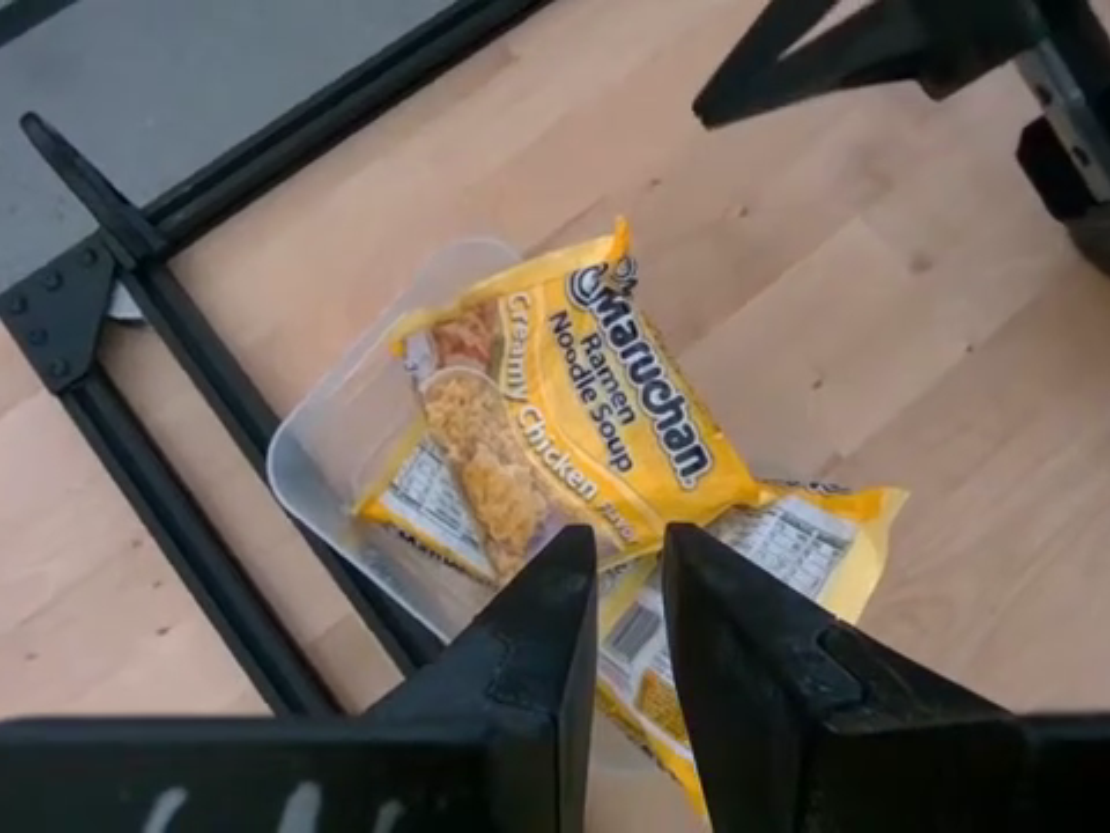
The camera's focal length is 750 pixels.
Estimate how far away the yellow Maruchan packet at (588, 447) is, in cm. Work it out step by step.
True size ~ 12.5 cm
Edge pixels: (506, 270), (638, 553)
Size in pixels = sqrt((638 - 506)**2 + (553 - 270)**2) = 312 px
Depth = focal length * true size / size in pixels = 750 * 12.5 / 312 = 30.0 cm
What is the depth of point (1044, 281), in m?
0.399
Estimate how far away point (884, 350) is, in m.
0.390
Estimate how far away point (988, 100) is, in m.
0.419
